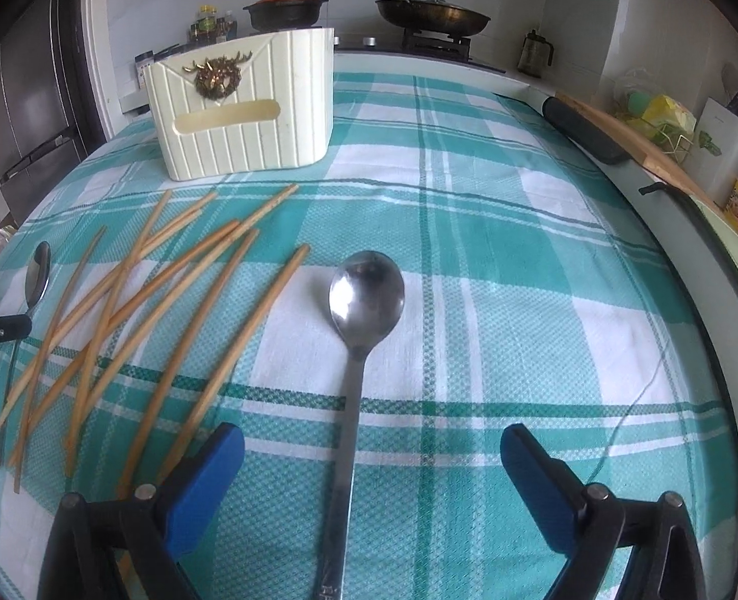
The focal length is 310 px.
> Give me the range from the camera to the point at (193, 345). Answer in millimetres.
139 mm.
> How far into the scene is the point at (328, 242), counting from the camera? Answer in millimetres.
191 mm.
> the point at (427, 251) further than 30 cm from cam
No.
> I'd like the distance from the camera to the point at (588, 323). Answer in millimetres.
160 mm.
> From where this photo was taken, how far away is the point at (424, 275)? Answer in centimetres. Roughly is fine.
18 cm.
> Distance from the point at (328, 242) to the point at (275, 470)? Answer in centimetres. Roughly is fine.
13 cm.
